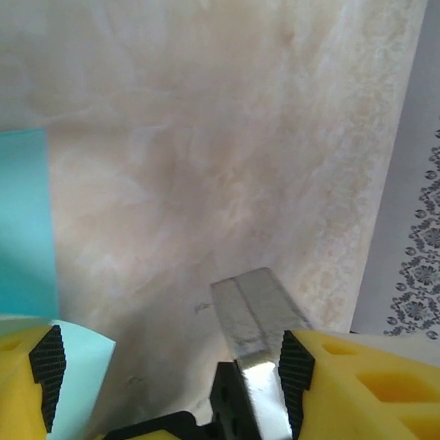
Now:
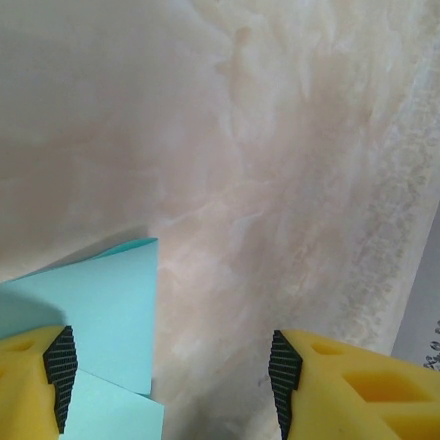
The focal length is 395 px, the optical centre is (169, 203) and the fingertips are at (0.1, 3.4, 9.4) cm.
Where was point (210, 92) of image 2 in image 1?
out of view
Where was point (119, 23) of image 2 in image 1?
out of view
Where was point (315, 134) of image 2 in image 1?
[223, 48]
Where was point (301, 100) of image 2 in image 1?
[198, 7]
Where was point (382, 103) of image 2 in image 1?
[305, 26]
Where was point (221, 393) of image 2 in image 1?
[149, 316]
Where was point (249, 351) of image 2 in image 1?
[176, 274]
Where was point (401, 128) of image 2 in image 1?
[334, 57]
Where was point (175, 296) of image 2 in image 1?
[67, 204]
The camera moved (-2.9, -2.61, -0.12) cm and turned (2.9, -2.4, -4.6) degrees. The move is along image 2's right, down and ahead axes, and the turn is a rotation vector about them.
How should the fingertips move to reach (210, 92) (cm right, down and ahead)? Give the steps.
Same point in image 1: out of view, so can't triangulate
Depth by eye ≈ 11.3 cm
Right of the camera = (x - centre x) × depth / focal length = (210 - 169) × 11.3 / 395 = 1.2 cm
Down from the camera = (y - centre y) × depth / focal length = (92 - 203) × 11.3 / 395 = -3.2 cm
From the fingertips = (right, down, depth) - fingertips = (1.2, -3.2, 11.3) - (0.1, 3.4, 9.4) = (1.1, -6.6, 1.9) cm
Between the fingers? no
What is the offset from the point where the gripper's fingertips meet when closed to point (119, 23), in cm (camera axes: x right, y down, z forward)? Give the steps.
Same point in image 1: out of view, so can't triangulate
Depth by eye ≈ 8.5 cm
Right of the camera = (x - centre x) × depth / focal length = (119 - 169) × 8.5 / 395 = -1.1 cm
Down from the camera = (y - centre y) × depth / focal length = (23 - 203) × 8.5 / 395 = -3.9 cm
From the fingertips = (right, down, depth) - fingertips = (-1.1, -3.9, 8.5) - (0.1, 3.4, 9.4) = (-1.2, -7.3, -0.9) cm
Between the fingers? no
